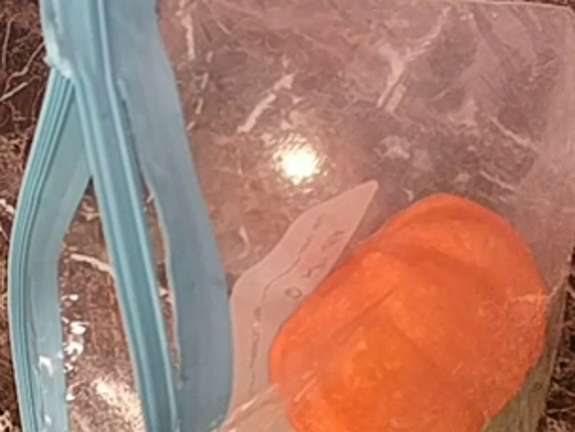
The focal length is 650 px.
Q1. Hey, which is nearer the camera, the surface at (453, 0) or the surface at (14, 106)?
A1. The surface at (453, 0).

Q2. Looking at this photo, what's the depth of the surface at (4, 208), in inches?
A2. Roughly 14.4 inches.

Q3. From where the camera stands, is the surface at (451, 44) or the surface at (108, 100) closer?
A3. The surface at (108, 100).

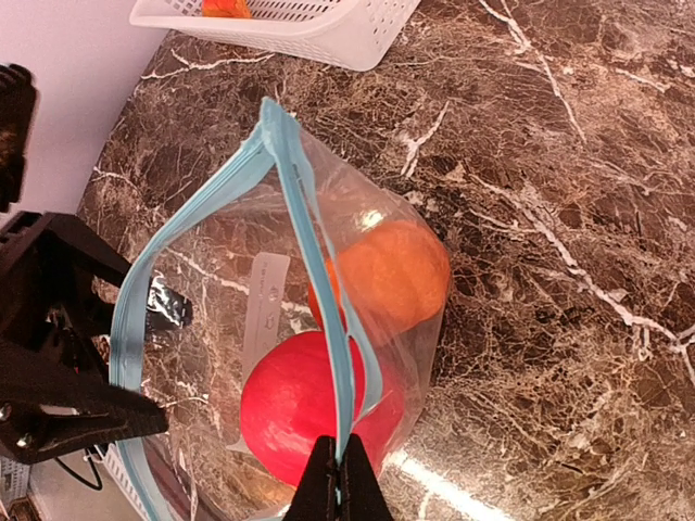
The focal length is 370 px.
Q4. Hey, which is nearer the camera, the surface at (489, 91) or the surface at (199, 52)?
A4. The surface at (489, 91).

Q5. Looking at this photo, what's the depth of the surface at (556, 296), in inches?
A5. Roughly 8.1 inches.

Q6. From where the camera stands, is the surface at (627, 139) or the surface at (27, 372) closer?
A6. The surface at (27, 372).

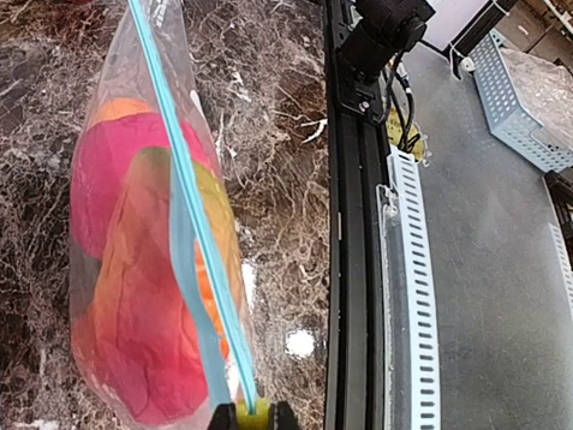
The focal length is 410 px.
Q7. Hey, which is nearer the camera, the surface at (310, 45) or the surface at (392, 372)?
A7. The surface at (392, 372).

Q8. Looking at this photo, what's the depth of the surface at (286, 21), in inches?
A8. Roughly 20.6 inches.

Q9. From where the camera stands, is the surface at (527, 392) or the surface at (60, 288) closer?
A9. The surface at (60, 288).

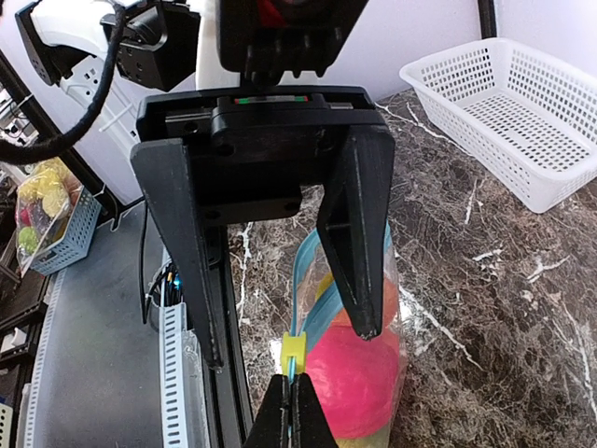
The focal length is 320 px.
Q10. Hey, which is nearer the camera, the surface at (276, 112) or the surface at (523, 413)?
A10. The surface at (276, 112).

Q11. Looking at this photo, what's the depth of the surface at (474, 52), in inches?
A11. Roughly 18.2 inches.

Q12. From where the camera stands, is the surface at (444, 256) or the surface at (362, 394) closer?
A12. The surface at (362, 394).

